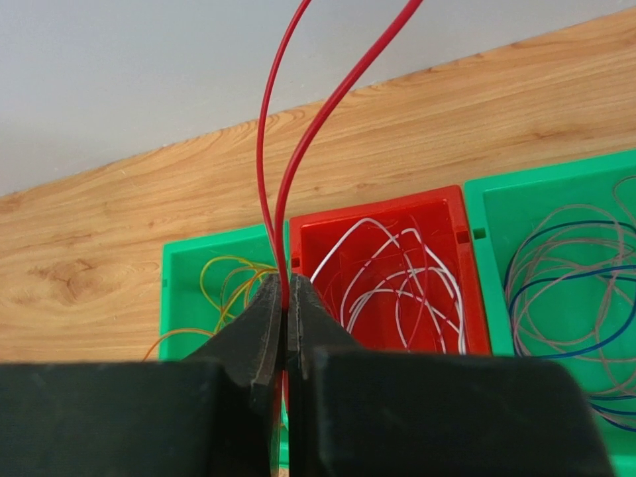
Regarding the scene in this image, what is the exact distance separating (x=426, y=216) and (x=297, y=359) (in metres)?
0.226

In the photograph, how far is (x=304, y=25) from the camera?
1.097 ft

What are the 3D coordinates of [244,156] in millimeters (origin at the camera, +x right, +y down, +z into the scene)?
(-79, -88, 451)

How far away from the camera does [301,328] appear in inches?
3.75

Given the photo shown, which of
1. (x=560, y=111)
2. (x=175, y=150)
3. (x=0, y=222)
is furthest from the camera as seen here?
(x=0, y=222)

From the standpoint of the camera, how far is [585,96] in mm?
336

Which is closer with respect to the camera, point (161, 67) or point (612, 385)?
point (612, 385)

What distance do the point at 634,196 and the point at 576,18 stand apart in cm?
16.5

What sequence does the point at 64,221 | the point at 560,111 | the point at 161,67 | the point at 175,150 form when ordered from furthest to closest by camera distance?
the point at 64,221
the point at 175,150
the point at 161,67
the point at 560,111

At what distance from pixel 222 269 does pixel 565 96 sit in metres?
0.311

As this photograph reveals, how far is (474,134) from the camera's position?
14.22 inches

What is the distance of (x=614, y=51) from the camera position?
1.103 ft

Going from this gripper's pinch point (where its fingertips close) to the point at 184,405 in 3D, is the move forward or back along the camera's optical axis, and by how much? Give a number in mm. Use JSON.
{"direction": "back", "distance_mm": 117}

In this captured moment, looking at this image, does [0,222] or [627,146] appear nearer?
[627,146]

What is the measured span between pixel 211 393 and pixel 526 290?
1.047 feet

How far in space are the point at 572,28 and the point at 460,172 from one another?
14.2 cm

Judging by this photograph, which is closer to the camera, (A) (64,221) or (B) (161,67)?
(B) (161,67)

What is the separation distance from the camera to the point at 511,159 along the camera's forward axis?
345mm

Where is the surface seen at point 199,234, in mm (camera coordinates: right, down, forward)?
(-127, -4, 448)

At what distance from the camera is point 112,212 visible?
0.510 m

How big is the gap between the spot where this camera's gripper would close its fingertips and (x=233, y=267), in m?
0.244

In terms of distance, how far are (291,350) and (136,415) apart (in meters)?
0.054

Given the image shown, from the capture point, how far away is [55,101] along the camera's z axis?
40.6 cm

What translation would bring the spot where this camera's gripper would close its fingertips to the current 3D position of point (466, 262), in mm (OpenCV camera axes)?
(100, -2, 113)

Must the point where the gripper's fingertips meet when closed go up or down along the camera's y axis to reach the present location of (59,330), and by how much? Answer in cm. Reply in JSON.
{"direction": "down", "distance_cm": 9.6}

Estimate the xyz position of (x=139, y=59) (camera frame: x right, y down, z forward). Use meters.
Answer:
(-0.155, -0.155, 0.358)

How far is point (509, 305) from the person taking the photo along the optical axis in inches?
12.37
